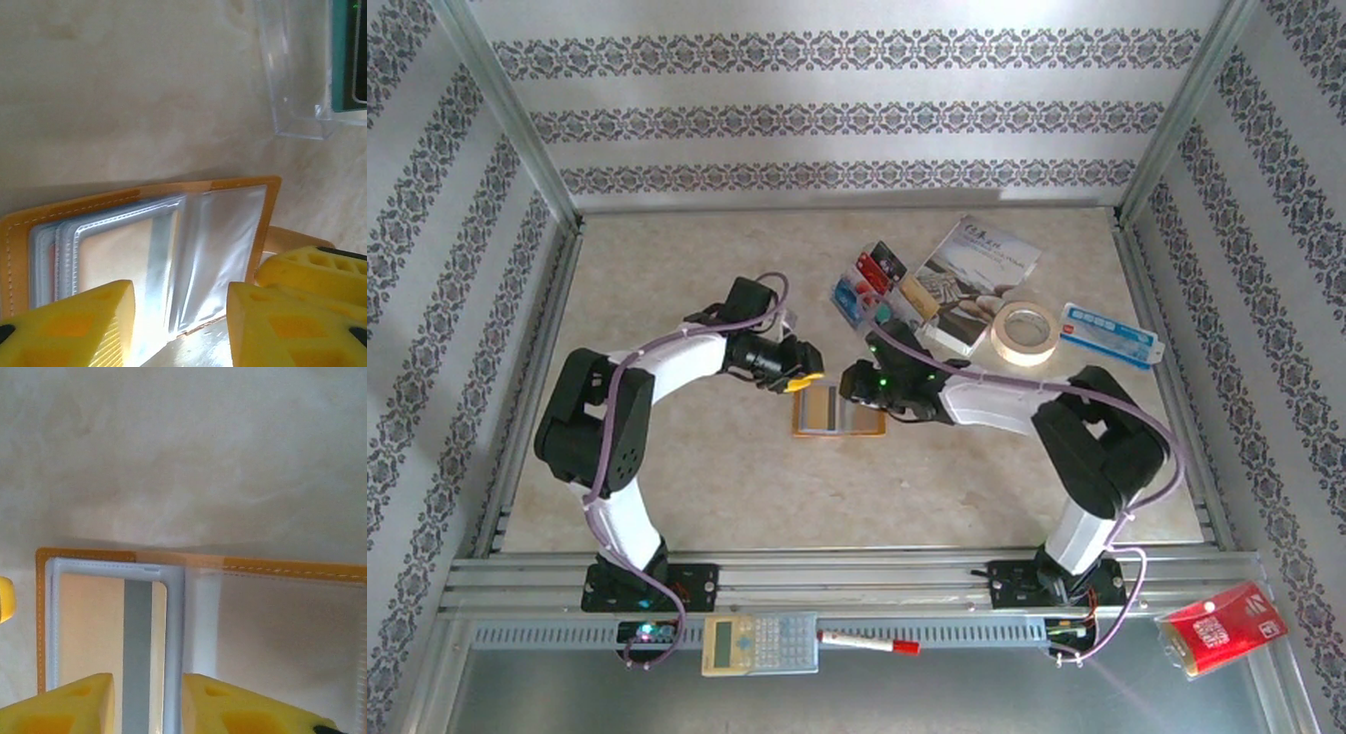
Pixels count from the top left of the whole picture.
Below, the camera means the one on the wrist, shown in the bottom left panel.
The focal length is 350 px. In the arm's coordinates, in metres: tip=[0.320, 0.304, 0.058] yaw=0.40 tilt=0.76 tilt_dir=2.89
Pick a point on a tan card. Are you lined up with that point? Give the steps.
Tan card: pixel (85, 644)
Where the gripper would land, going straight down: (219, 652)
Error right in the image: about -0.061 m
Error up in the image: about -0.005 m (as if seen from straight overhead; perspective puts the point's pixel above the landing spot)
Image right, in the arm's axes = (cos(yaw), sin(yaw)) = (cos(0.40), sin(0.40)) = (0.921, 0.389)
Image up, in the arm's axes = (-sin(yaw), cos(yaw)) = (-0.389, 0.921)
Move = error right * image right + error up * image up = -0.061 * (0.921, 0.389) + (-0.005) * (-0.389, 0.921) = (-0.054, -0.028) m
Goal = tip + move = (0.320, 0.304) + (-0.054, -0.028) = (0.266, 0.276) m
Length of the move = sqrt((-0.054)^2 + (-0.028)^2) = 0.061 m
Lined up (within 0.02 m)? 0.061 >= 0.02, so no
